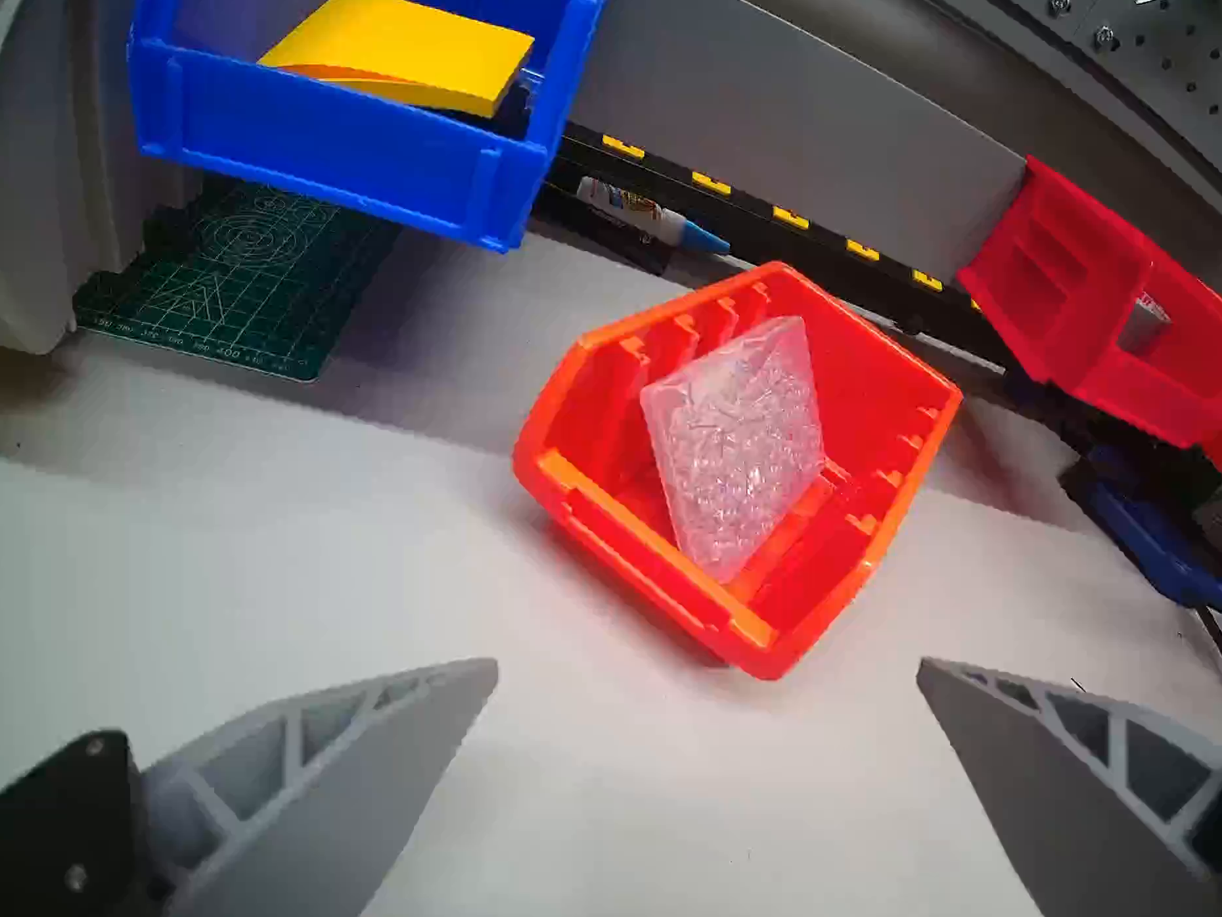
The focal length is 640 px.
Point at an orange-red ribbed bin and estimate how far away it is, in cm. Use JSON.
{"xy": [612, 465], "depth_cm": 23.0}
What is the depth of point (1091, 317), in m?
0.272
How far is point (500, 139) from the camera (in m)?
0.138
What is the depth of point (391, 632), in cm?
17.4
